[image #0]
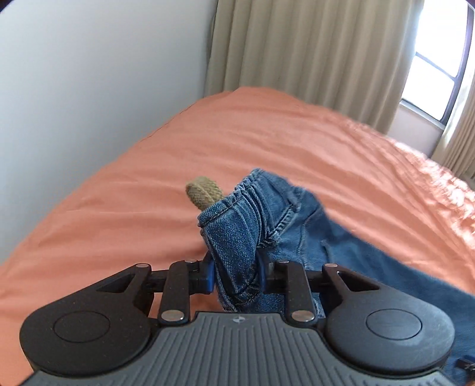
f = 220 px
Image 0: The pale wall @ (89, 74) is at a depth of 63 cm.
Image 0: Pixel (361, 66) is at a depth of 119 cm.
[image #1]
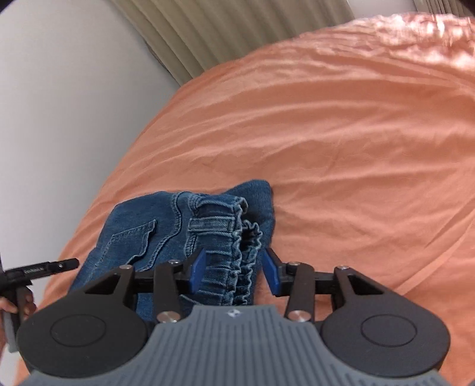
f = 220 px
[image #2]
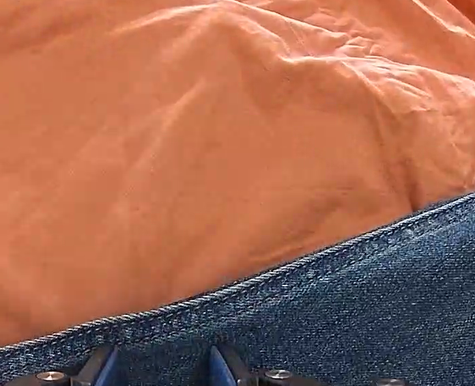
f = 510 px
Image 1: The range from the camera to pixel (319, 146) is 24 cm.
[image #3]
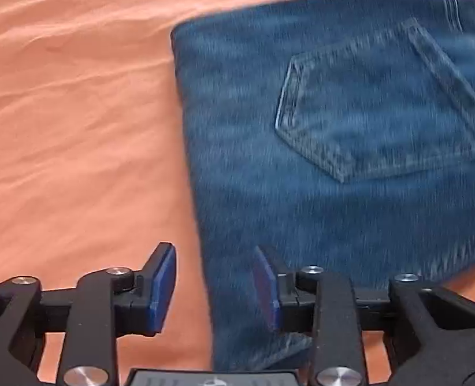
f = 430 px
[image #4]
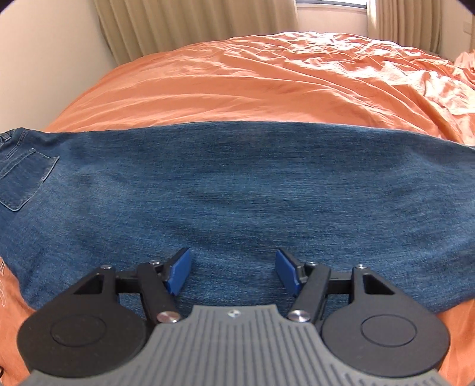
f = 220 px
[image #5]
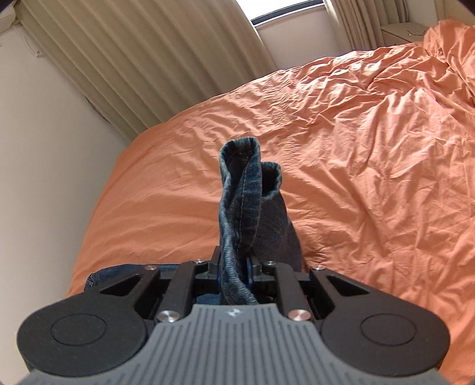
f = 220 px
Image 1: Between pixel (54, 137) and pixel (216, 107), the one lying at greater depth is pixel (54, 137).
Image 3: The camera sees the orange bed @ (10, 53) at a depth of 39 cm.
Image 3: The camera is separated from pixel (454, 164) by 24 cm.
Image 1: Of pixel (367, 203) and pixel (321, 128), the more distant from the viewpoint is pixel (321, 128).
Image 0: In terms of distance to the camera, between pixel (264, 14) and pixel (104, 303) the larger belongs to pixel (264, 14).
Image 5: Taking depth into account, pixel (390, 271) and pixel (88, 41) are 214 cm apart.
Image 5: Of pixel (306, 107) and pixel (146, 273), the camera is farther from pixel (306, 107).
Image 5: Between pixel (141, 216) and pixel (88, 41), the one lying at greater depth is pixel (88, 41).
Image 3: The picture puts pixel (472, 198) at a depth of 23 cm.
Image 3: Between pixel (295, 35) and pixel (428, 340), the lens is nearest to pixel (428, 340).
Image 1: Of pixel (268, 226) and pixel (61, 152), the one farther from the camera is pixel (61, 152).
